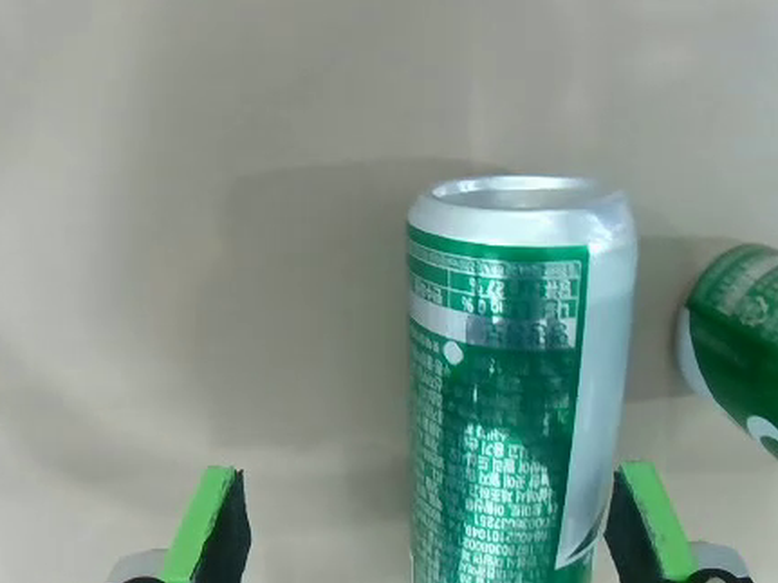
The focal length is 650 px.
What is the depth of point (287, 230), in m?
0.161
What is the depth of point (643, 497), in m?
0.116
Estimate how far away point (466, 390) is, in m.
0.134
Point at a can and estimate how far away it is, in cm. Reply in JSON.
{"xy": [522, 262], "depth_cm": 12.1}
